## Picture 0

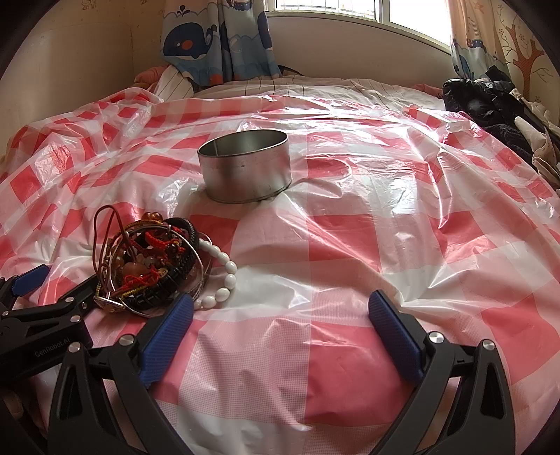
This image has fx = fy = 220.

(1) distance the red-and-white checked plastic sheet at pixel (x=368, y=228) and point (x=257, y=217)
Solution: 9.2 centimeters
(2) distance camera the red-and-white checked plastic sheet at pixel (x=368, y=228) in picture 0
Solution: 16.3 centimeters
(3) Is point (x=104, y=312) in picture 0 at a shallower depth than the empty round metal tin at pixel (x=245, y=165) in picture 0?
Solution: yes
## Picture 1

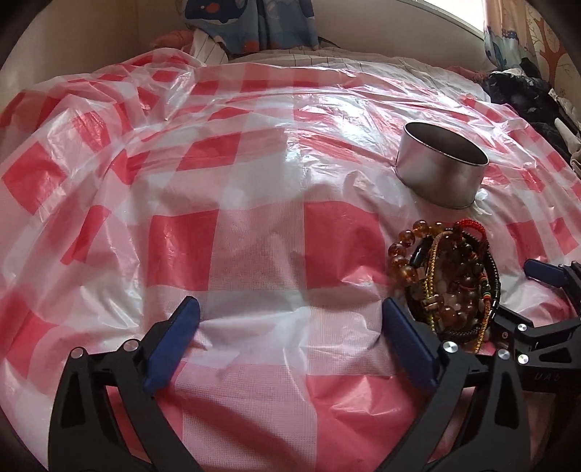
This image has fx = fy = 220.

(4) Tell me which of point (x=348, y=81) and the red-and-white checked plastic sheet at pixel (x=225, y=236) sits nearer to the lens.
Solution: the red-and-white checked plastic sheet at pixel (x=225, y=236)
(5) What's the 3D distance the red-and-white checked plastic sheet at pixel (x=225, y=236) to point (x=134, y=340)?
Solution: 8.6 centimeters
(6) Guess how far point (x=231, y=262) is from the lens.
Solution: 12.8 centimeters
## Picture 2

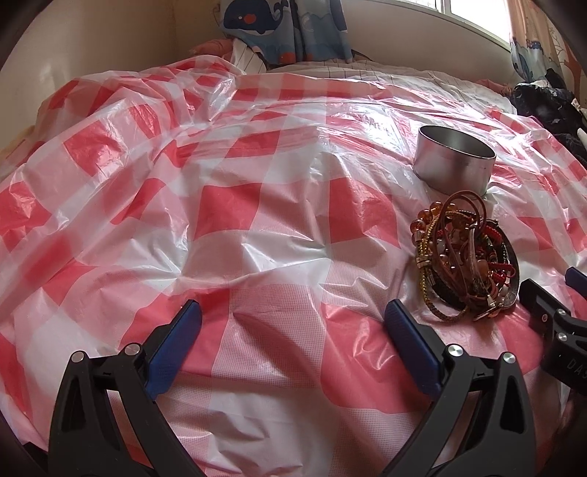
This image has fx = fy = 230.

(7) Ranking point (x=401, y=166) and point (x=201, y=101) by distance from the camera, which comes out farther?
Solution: point (x=201, y=101)
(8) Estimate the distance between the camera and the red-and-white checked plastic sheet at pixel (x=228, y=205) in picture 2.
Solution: 18.0 centimeters
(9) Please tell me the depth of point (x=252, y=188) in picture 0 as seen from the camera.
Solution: 19.8 centimeters
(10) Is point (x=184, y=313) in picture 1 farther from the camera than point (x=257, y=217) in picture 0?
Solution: no
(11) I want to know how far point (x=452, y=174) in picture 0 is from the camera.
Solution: 17.9 centimeters
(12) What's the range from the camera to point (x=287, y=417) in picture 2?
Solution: 7.5 centimeters
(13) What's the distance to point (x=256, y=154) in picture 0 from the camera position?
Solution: 17.9 centimeters
